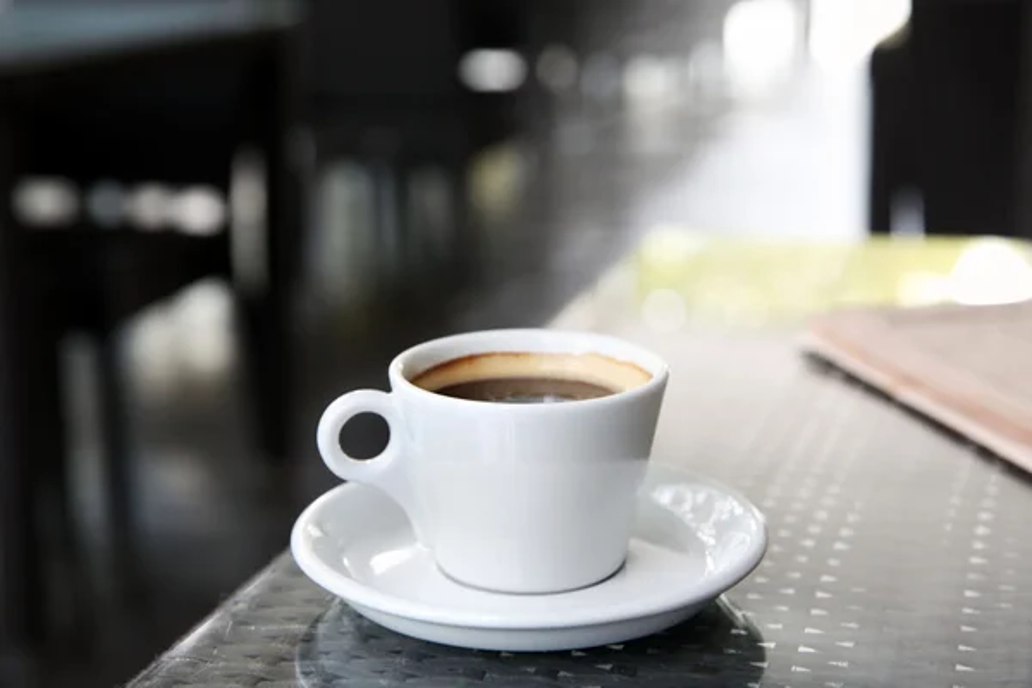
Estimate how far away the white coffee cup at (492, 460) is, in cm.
75.6
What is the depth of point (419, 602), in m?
0.768
